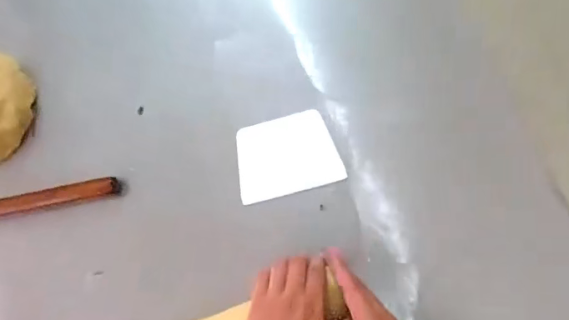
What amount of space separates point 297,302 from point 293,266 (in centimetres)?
4.1

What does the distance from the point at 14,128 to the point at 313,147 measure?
15.93 inches

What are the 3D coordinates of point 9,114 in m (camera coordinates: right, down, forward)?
(-0.369, -0.061, 0.635)

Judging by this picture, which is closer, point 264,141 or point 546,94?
point 264,141

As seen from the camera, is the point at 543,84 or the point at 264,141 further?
the point at 543,84

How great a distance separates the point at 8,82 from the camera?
25.57 inches

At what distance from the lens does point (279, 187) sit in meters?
0.600

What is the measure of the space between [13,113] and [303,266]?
1.443ft

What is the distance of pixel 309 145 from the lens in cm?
59.8

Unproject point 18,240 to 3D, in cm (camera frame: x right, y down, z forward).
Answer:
(-36.3, 11.0, 64.6)

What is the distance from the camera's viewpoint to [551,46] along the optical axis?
1542 mm

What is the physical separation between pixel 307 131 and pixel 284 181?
0.228ft

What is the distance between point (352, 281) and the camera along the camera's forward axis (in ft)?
1.674

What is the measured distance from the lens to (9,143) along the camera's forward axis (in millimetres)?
639

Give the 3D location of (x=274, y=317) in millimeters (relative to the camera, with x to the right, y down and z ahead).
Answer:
(-10, 165, 498)

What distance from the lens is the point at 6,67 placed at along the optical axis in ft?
2.108

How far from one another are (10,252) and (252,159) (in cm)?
35.7

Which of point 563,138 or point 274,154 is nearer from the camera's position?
point 274,154

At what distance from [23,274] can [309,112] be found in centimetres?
44.3

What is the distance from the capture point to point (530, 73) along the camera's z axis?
1.506 meters

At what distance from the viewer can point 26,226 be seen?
0.646 meters
